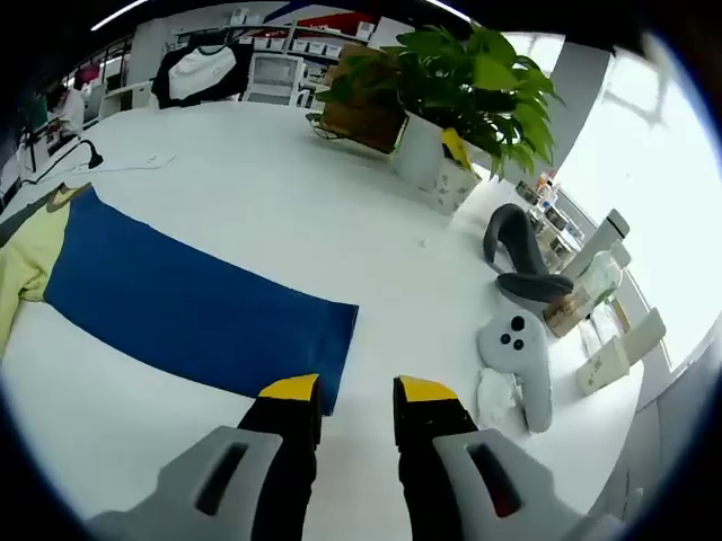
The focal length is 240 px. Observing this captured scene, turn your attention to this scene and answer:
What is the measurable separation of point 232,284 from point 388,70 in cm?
41.0

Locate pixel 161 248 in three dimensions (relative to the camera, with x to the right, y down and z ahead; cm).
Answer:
(-18.3, -2.0, 16.5)

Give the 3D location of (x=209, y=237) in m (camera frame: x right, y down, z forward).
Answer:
(-0.143, -0.031, 0.195)

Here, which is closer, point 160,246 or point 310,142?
point 160,246

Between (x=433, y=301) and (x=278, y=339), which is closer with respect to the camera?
(x=278, y=339)

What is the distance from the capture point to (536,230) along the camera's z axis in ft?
1.06

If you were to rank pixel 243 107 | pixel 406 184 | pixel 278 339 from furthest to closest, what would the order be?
1. pixel 243 107
2. pixel 406 184
3. pixel 278 339

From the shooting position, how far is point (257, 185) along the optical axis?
0.28 m

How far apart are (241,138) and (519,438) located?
61.2cm

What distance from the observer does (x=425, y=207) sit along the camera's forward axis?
37.5 cm

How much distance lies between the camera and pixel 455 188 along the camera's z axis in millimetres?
348

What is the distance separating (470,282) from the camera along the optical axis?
27.2 centimetres

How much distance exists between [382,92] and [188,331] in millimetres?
453

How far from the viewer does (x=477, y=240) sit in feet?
1.18

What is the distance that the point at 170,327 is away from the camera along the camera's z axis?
127 millimetres

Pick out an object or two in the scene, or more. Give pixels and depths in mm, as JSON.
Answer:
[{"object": "potted plant", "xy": [464, 79], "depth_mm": 256}, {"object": "white controller", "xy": [517, 349], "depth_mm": 170}, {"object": "flat blue sheet", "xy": [192, 311], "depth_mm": 142}, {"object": "black headset", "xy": [514, 254], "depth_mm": 331}]

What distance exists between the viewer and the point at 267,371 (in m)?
0.14
